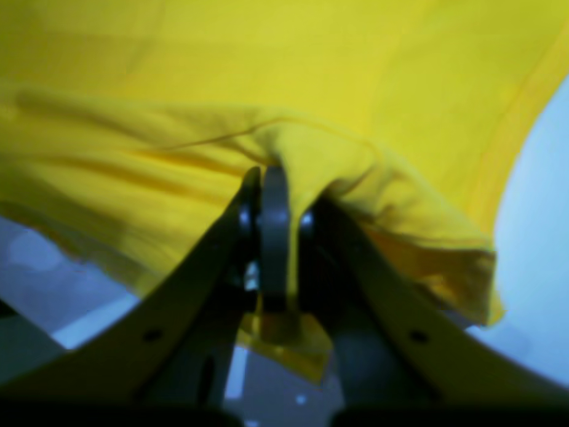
The camera is separated from the surface at column 555, row 42 by 18.6 cm.
Going straight from the surface at column 555, row 42 to the surface at column 206, row 247 covers 22.3 cm.
The estimated depth of the surface at column 482, row 215 from the camera is 18.6 cm.
The range from the camera to the surface at column 214, row 347 is 7.3 cm.
The surface at column 9, row 278 sits 27.4 cm from the camera.
Relative to the camera, the surface at column 206, row 247 sits at a depth of 8.2 cm.
The real-world distance between the surface at column 214, row 347 and the surface at column 482, row 215 is approximately 17.1 cm.
The camera is separated from the surface at column 529, row 151 by 18.4 cm.
